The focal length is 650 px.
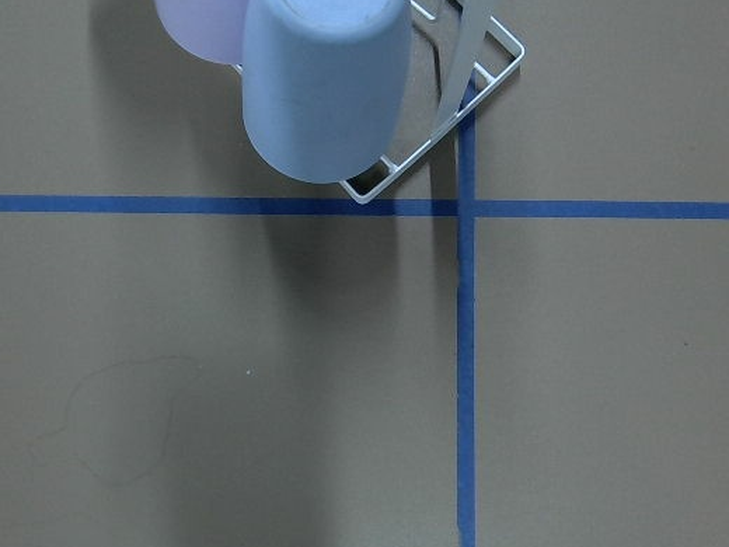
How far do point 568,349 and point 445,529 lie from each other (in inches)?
4.87

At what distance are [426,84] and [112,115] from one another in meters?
0.190

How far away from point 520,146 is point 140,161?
0.227 metres

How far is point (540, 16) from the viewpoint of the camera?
1.301 ft

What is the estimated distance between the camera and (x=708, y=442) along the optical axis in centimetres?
36.6

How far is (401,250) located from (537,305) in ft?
0.279

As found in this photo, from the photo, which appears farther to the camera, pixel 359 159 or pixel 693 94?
pixel 693 94

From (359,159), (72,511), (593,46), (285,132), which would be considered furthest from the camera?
(593,46)

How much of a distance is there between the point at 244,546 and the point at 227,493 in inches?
1.22

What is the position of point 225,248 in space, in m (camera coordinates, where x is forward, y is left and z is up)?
(0.381, 0.082, 0.014)

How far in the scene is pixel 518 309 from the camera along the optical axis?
14.80 inches

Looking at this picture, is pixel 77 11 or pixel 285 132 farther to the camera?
pixel 77 11

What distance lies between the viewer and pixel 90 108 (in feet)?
1.283

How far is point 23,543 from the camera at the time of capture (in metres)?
0.361

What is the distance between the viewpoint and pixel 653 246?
38.0cm

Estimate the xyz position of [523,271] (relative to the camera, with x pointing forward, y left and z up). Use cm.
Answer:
(37.8, -9.3, 0.1)

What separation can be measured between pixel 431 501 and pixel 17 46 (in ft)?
1.206

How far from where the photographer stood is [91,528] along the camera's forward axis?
36.2 centimetres

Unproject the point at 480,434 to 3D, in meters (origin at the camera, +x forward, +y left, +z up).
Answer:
(0.368, -0.066, -0.092)

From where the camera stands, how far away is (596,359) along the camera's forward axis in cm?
37.2

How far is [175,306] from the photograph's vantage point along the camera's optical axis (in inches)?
14.84

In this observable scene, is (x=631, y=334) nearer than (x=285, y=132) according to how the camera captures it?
No

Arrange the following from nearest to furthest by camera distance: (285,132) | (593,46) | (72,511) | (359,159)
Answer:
(285,132) < (359,159) < (72,511) < (593,46)
